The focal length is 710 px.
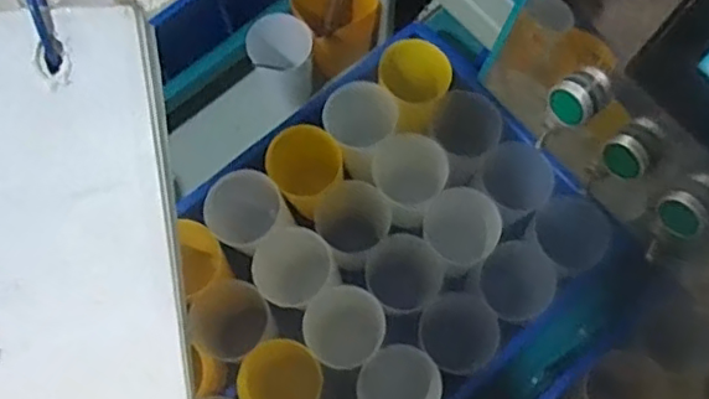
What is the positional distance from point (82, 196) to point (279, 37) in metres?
0.54

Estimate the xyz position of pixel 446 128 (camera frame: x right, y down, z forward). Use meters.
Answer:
(0.081, -0.063, 0.619)

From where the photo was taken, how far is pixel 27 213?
18.2 cm

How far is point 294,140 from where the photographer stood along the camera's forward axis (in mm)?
580

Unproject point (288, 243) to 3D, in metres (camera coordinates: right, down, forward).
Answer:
(-0.055, 0.037, 0.598)

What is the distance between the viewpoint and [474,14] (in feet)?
1.82

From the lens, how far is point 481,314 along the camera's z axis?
1.822 feet

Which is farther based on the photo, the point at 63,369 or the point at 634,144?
the point at 634,144

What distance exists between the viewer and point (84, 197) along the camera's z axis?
0.598 ft

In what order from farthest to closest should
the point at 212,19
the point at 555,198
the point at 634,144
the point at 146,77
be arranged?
the point at 212,19, the point at 555,198, the point at 634,144, the point at 146,77

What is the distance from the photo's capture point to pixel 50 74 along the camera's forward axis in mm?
176

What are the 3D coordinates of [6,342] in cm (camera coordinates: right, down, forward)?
(-9.1, 3.7, 18.9)

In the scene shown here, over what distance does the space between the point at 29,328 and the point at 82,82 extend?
0.07 m

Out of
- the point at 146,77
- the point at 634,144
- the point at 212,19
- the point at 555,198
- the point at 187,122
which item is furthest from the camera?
the point at 187,122

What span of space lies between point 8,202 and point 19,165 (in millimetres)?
10

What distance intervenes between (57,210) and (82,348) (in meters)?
0.04

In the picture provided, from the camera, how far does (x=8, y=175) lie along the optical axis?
0.18 metres

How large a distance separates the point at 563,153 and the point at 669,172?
66 mm

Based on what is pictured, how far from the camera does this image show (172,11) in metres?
0.64

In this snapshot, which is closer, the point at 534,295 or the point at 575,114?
the point at 575,114

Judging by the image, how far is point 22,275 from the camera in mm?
187
